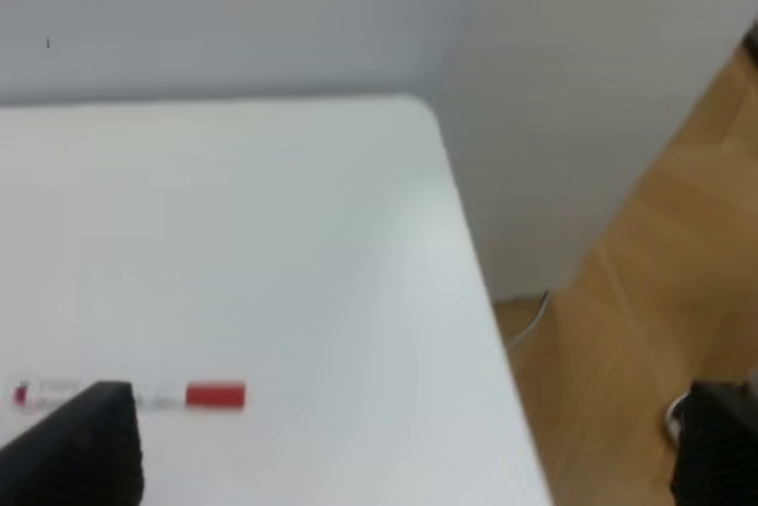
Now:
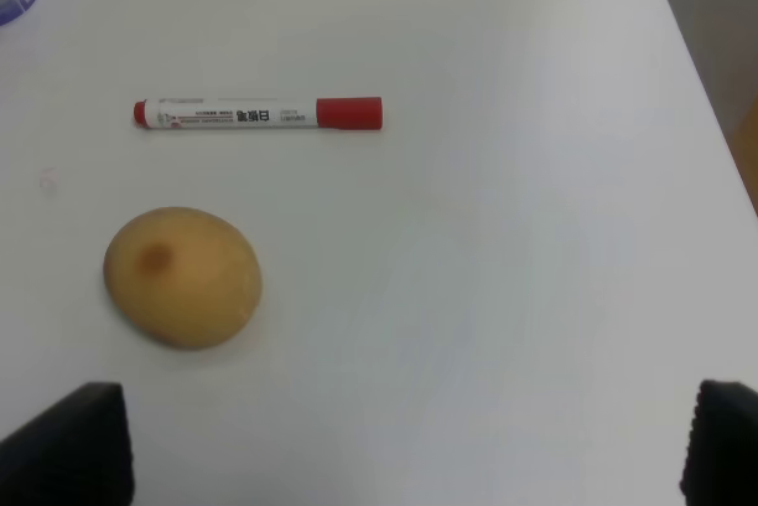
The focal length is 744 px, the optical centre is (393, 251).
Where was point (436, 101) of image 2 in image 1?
[292, 376]
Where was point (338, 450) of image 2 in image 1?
out of view
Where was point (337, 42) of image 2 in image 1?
[208, 314]
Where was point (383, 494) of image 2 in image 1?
out of view
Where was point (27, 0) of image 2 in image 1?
out of view
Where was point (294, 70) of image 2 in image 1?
[167, 342]
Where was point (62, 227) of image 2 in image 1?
out of view
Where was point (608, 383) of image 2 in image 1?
out of view
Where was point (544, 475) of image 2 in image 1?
out of view
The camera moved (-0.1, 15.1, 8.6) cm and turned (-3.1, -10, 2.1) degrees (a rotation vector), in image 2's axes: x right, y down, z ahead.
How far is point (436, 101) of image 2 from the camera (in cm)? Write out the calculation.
Same point in image 1: (292, 376)
Lens distortion: small
Without the rotation = (292, 376) rotated by (3.1, 10, -2.1) degrees = (427, 335)
Disparity in y = 335 - 101 = 234 px
Pixels from centre = 335 - 251 = 84 px
Depth = (focal length × move down - pixels from centre × move ahead) / disparity = (744 × 15.1 - 84 × 8.6) / 234 = (11234.4 - 722.4) / 234 = 10512 / 234 = 44.9 cm
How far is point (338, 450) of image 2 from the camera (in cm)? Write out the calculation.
Same point in image 1: out of view, so can't triangulate
Estimated depth ≈ 34.6 cm
